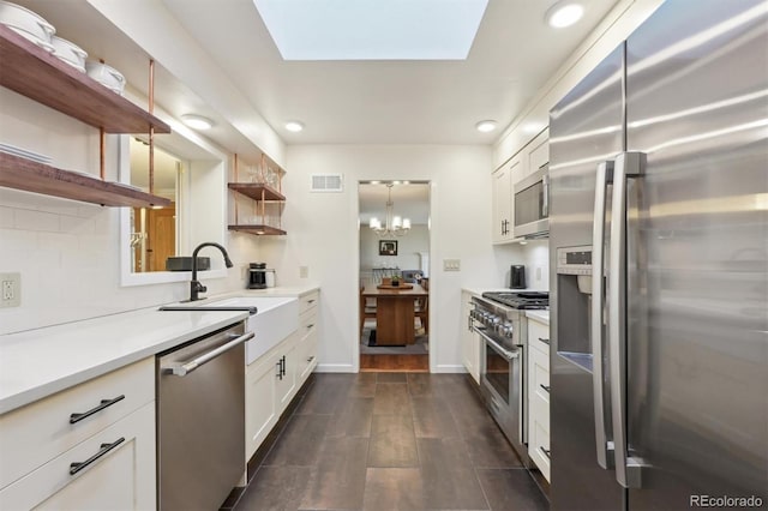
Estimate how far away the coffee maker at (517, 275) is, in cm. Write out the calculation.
Endpoints: (517, 264), (517, 289)
Real span ~ 25.6 cm
Span in the image = 289 - 264 = 25 px
Focal length ~ 320 px
Depth = focal length * real span / span in the image = 320 * 25.6 / 25 = 327.7 cm
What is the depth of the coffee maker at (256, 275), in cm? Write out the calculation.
Endpoints: (256, 262), (256, 289)
Real span ~ 25.4 cm
Span in the image = 289 - 262 = 27 px
Depth = focal length * real span / span in the image = 320 * 25.4 / 27 = 301.0 cm
